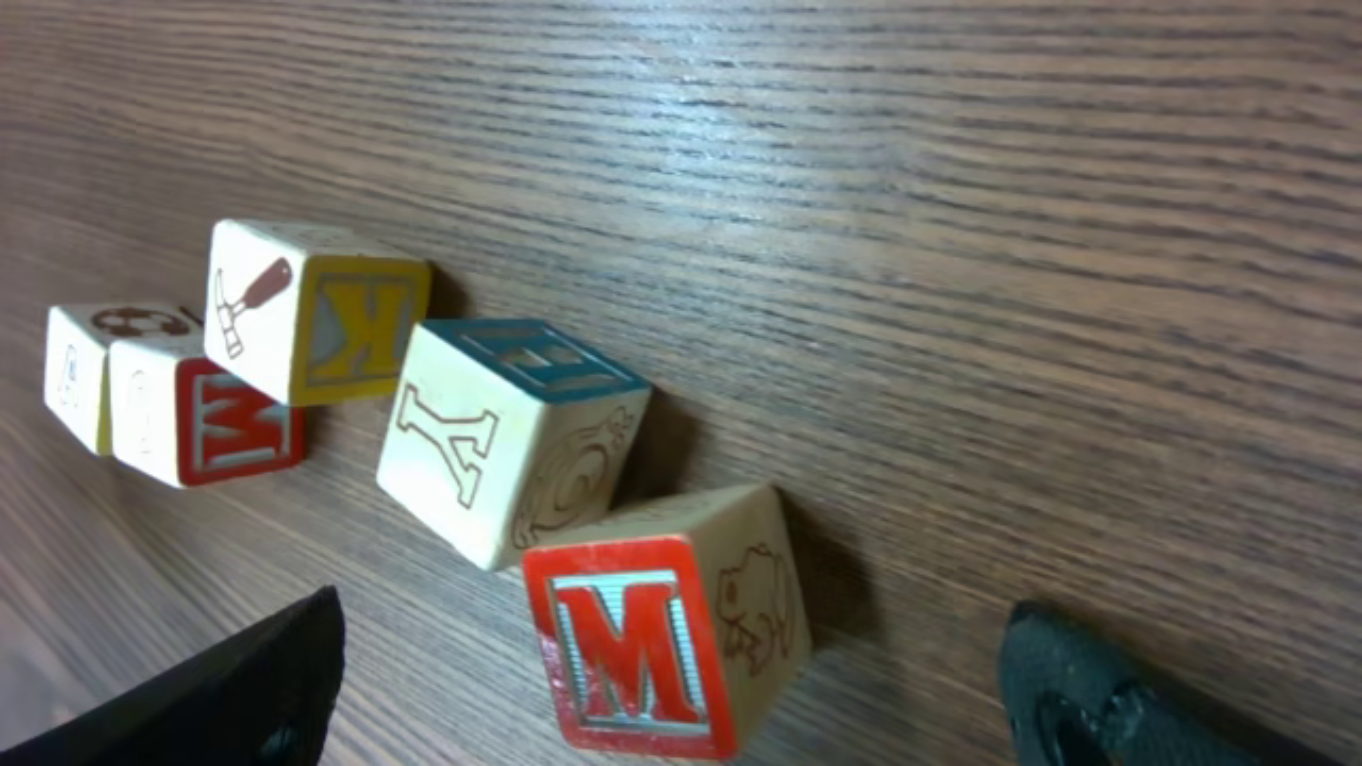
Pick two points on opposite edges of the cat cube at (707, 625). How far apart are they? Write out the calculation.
Physical span ≈ 4.0 cm
Endpoints: (546, 664), (800, 603)
Span in pixels = √((800 − 546)² + (664 − 603)²) = 261 px
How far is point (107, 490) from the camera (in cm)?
23.6
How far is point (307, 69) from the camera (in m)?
0.158
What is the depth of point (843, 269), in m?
0.104
